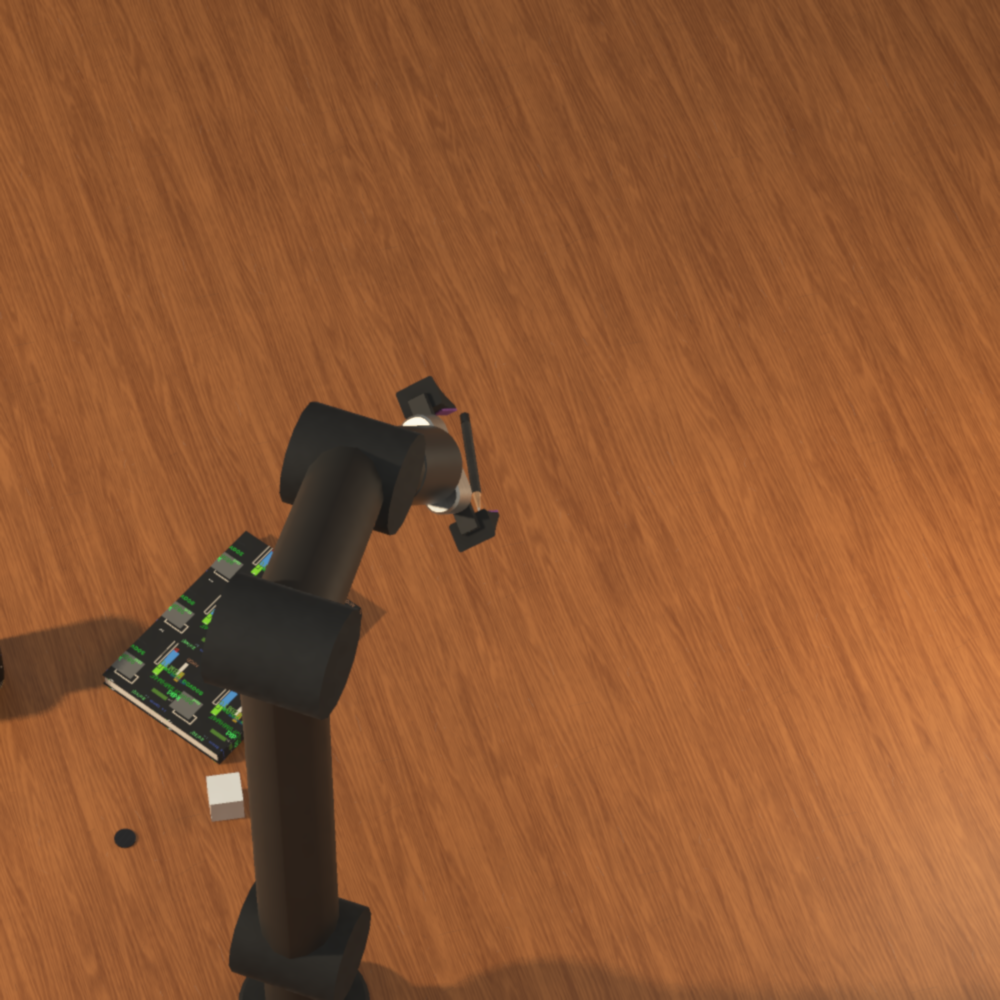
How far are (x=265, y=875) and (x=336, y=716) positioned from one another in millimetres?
481

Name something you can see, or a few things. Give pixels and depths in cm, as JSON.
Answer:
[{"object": "block", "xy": [225, 796], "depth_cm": 390.6}]

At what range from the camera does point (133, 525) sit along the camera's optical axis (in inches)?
162.30

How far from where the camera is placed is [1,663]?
13.079 feet

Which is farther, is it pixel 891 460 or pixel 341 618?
pixel 891 460

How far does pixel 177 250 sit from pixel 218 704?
1.902ft

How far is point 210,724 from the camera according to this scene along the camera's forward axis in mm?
3970

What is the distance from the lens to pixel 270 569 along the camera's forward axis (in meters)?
3.337

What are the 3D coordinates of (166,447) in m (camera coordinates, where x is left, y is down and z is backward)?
(0.341, -0.054, -4.178)

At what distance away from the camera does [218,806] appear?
12.813ft

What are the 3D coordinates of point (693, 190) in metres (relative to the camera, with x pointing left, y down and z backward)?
(-0.207, -0.332, -4.380)

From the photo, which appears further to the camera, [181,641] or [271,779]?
[181,641]

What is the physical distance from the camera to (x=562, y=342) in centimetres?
426.1

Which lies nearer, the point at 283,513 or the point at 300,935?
the point at 300,935

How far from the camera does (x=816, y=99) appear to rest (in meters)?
4.455

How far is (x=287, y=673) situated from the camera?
3.227 metres

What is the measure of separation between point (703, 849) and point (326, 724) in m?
0.673

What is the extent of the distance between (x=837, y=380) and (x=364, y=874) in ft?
2.494
